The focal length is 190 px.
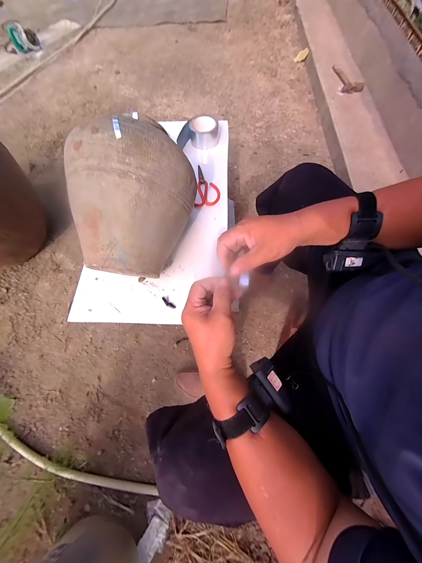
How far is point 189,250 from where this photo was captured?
508mm

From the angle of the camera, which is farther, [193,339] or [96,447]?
[96,447]

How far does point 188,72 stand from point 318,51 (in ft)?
2.888

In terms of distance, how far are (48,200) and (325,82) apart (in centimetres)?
174.4

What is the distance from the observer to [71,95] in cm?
136.2

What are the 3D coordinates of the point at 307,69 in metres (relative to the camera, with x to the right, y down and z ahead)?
(0.664, -1.460, 1.331)

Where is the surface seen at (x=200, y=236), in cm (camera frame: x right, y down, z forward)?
(-2.9, -12.1, 52.1)

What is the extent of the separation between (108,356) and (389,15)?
6.810 ft

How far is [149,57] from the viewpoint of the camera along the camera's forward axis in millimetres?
1553

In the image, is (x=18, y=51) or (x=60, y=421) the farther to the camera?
(x=18, y=51)

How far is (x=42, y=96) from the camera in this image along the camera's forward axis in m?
1.370

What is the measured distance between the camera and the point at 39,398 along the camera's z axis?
27.56 inches

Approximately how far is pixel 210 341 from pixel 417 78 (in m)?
1.451

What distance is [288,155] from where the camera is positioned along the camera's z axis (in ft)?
3.528

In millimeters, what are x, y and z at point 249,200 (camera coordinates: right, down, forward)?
(196, -414, 983)

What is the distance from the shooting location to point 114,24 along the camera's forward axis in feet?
5.626

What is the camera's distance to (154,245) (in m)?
0.366

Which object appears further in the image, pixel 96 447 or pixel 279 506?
pixel 96 447

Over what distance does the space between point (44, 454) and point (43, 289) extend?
61.0 cm

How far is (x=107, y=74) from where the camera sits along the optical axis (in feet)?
4.817

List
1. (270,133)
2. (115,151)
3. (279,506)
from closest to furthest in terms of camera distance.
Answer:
1. (279,506)
2. (115,151)
3. (270,133)

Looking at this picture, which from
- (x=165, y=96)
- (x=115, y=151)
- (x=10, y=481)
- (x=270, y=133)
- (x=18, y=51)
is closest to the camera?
(x=115, y=151)

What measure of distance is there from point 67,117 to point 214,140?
1294 mm
